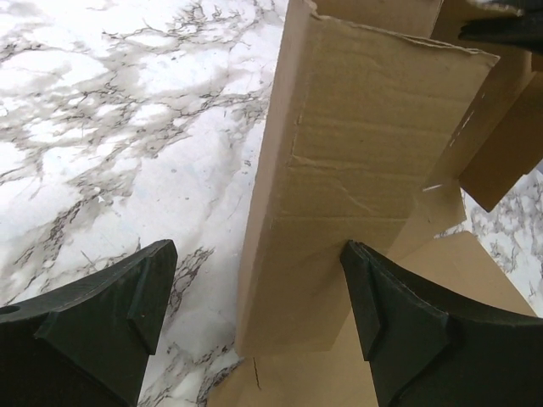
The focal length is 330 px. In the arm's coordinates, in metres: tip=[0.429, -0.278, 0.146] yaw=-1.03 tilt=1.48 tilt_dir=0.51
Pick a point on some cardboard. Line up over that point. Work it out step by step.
Cardboard: at (370, 102)
Spot straight below the gripper: (259, 249)
Error right in the image ≈ 0.011 m
Error up in the image ≈ 0.019 m
Image right, in the arm's axes = (cos(yaw), sin(yaw)) = (cos(-1.03), sin(-1.03)) = (0.515, -0.857)
Image up, in the arm's axes = (-sin(yaw), cos(yaw)) = (0.857, 0.515)
Move = error right * image right + error up * image up = 0.011 * (0.515, -0.857) + 0.019 * (0.857, 0.515) = (0.022, 0.000) m
Target = tip + move = (0.429, -0.278) + (0.022, 0.000) = (0.451, -0.278) m
Distance to move = sqrt(0.022^2 + 0.000^2) = 0.022 m
Lined up before the move (within 0.02 m)? 0.022 >= 0.02, so no
